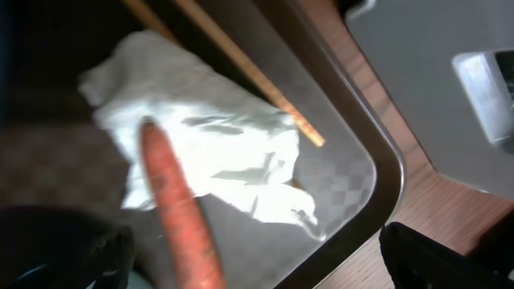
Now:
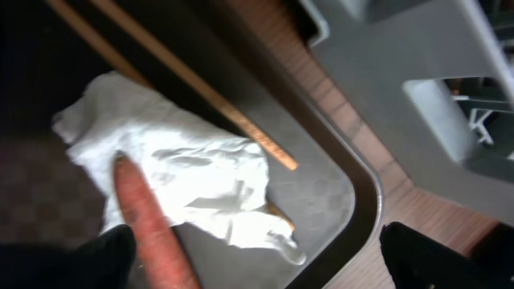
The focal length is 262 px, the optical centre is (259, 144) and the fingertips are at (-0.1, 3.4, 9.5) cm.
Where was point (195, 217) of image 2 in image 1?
[219, 190]
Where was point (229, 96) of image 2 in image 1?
[261, 66]
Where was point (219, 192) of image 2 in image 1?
[246, 164]
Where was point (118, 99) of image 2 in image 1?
[151, 59]
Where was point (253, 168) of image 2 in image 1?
[285, 140]
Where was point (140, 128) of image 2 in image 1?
[172, 92]
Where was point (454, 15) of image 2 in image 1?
out of view
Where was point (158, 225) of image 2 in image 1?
[184, 195]
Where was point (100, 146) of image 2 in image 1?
[129, 110]
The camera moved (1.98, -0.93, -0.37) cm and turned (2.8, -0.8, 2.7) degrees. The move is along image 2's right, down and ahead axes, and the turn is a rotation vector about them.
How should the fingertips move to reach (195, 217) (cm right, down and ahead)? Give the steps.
In image 1: (219, 190)
Lens distortion: small
Without the rotation = (219, 190) rotated by (-2.8, 0.8, -2.7) degrees = (225, 205)
Parallax in x = 225 − 195 = 30 px
Pixels from centre = 225 − 259 = -34 px
Depth = (focal length × move right − pixels from centre × move ahead) ÷ parallax = (262 × 1.98 − (-34) × (-0.37)) ÷ 30 = (518.76 − 12.58) ÷ 30 = 506.18 ÷ 30 = 16.9 cm
Right of the camera = (x − centre x) × depth ÷ focal length = (195 − 259) × 16.9 ÷ 262 = -4.1 cm
Down from the camera = (y − centre y) × depth ÷ focal length = (217 − 144) × 16.9 ÷ 262 = 4.7 cm
Offset = (right, down, depth) − fingertips = (-4.1, 4.7, 16.9) − (-0.1, 3.4, 9.5) = (-4.0, 1.3, 7.4) cm
Would the fingertips close on that exact spot? no
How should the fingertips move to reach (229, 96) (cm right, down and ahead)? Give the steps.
In image 1: (261, 66)
Lens distortion: small
Without the rotation = (261, 66) rotated by (-2.8, 0.8, -2.7) degrees = (261, 80)
Parallax in x = 261 − 229 = 32 px
Pixels from centre = 261 − 259 = 2 px
Depth = (focal length × move right − pixels from centre × move ahead) ÷ parallax = (262 × 1.98 − 2 × (-0.37)) ÷ 32 = (518.76 − (-0.74)) ÷ 32 = 519.5 ÷ 32 = 16.2 cm
Right of the camera = (x − centre x) × depth ÷ focal length = (229 − 259) × 16.2 ÷ 262 = -1.9 cm
Down from the camera = (y − centre y) × depth ÷ focal length = (96 − 144) × 16.2 ÷ 262 = -3.0 cm
Offset = (right, down, depth) − fingertips = (-1.9, -3.0, 16.2) − (-0.1, 3.4, 9.5) = (-1.8, -6.4, 6.7) cm
Would the fingertips close on that exact spot? no
